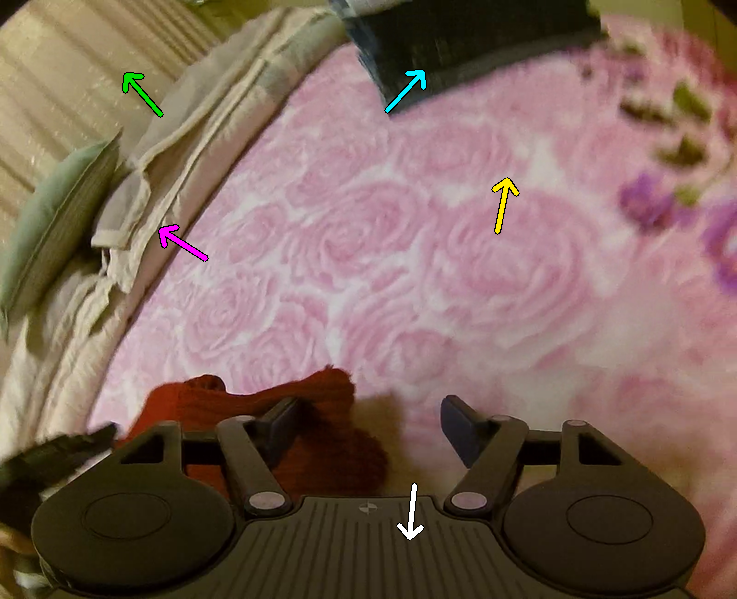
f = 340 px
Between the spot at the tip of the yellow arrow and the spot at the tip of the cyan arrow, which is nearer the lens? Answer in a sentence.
The nearer to the camera, of the spot at the tip of the cyan arrow and the spot at the tip of the yellow arrow, is the spot at the tip of the yellow arrow.
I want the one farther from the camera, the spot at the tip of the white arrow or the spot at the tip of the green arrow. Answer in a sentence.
In terms of distance to the camera, between the spot at the tip of the white arrow and the spot at the tip of the green arrow the larger belongs to the spot at the tip of the green arrow.
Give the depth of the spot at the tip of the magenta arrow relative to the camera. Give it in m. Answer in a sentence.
The camera sees the spot at the tip of the magenta arrow at a depth of 0.510 metres.
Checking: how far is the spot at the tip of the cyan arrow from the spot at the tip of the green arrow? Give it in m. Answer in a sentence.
The Euclidean distance from the spot at the tip of the cyan arrow to the spot at the tip of the green arrow measures 1.862 metres.
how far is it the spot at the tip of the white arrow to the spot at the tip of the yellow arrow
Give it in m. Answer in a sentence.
The actual distance between the spot at the tip of the white arrow and the spot at the tip of the yellow arrow is close to 0.287 metres.
